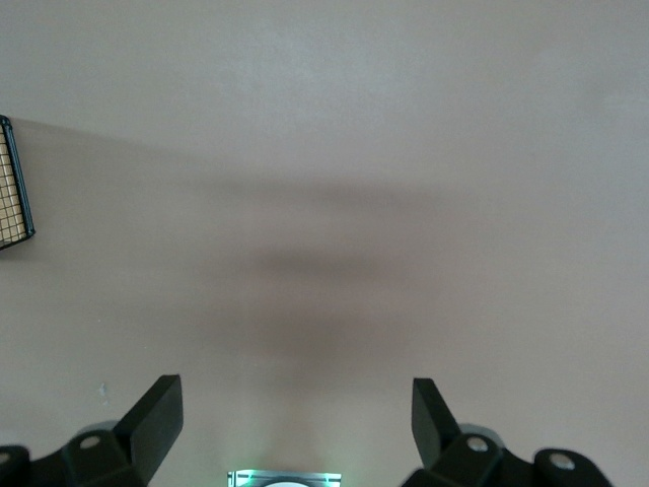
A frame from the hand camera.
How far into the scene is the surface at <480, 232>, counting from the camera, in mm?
approximately 555 millimeters
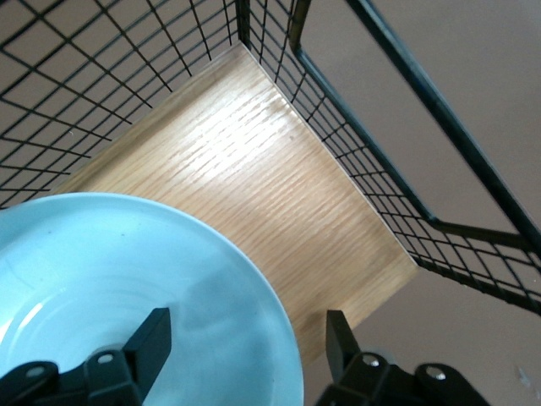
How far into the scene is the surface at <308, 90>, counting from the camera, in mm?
approximately 324 millimeters
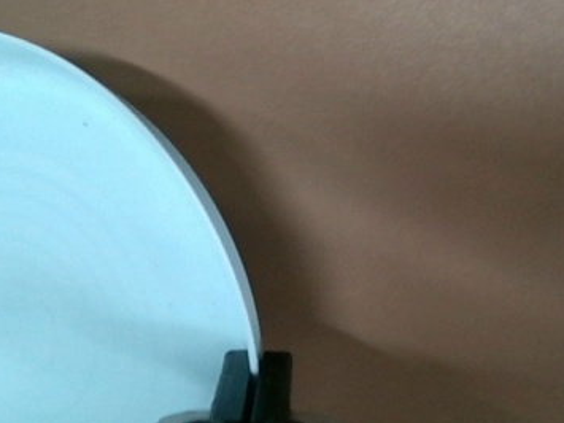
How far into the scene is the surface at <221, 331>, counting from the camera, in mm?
approximately 171 millimeters
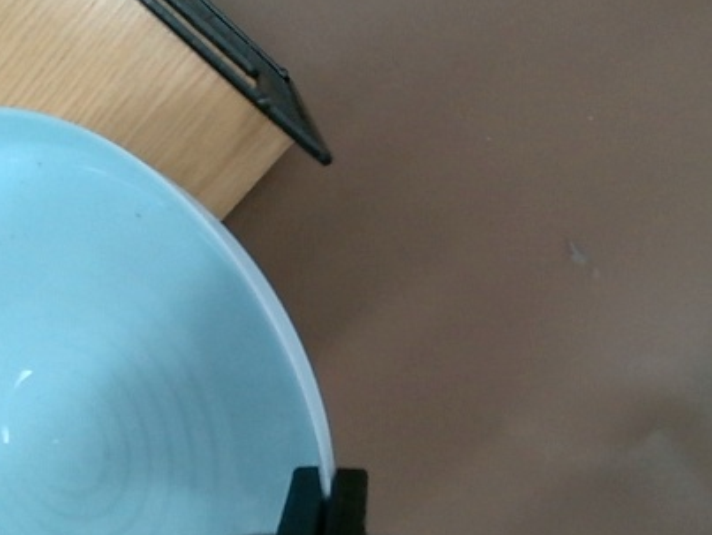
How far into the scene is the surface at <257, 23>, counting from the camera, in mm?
approximately 436 millimeters
